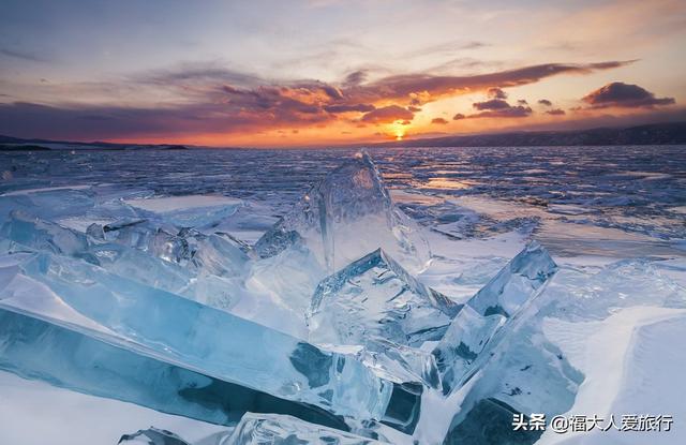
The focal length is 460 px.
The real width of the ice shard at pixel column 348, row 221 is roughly 0.70 meters.
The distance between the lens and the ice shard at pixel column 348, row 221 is 2.14 meters.
